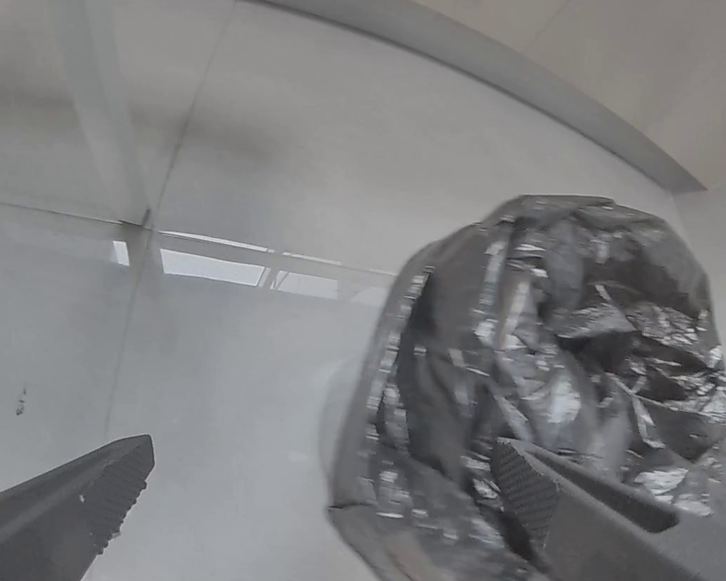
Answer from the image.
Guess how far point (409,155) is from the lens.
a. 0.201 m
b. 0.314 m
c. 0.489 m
c. 0.489 m

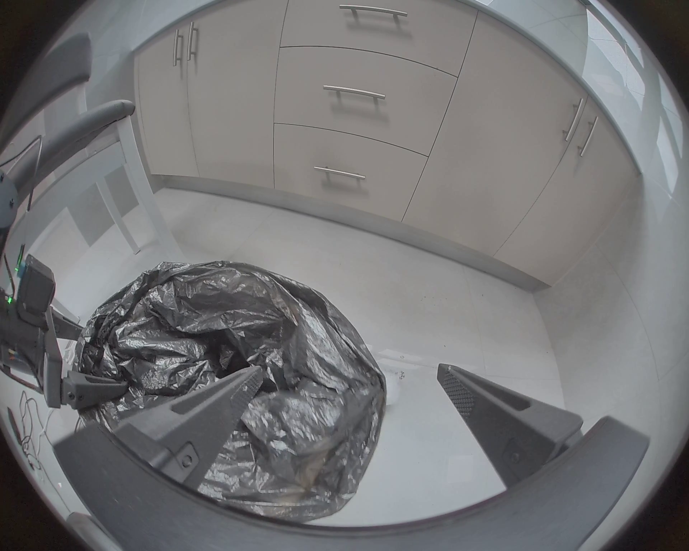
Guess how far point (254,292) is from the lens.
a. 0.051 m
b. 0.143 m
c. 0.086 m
b. 0.143 m

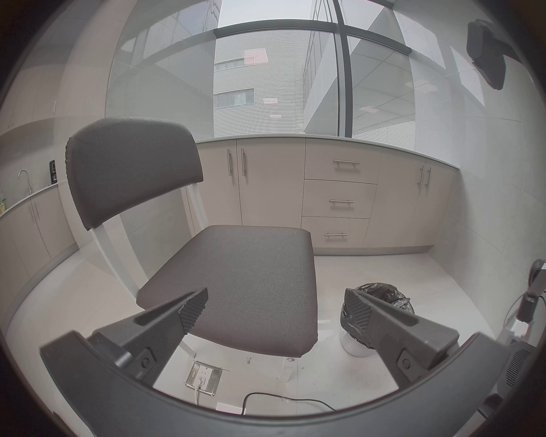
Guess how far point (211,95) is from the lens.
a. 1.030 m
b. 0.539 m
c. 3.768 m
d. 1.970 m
a. 1.030 m

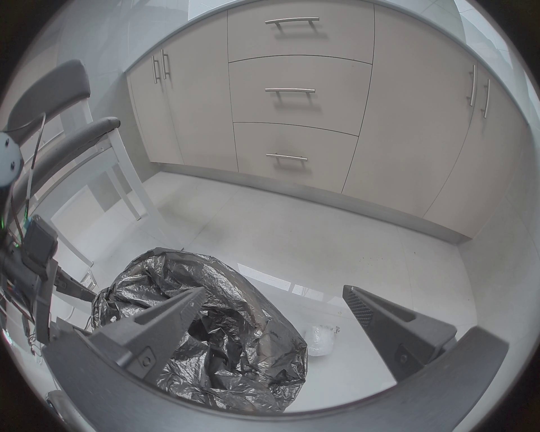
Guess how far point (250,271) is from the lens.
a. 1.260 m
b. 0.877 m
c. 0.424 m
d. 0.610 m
c. 0.424 m

